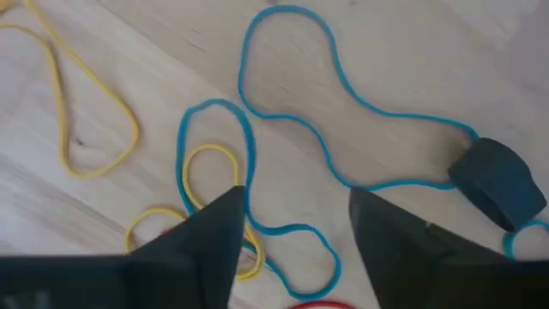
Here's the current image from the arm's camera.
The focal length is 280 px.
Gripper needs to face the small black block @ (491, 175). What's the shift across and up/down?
0.084 m right / 0.004 m up
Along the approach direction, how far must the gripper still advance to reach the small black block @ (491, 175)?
0.015 m
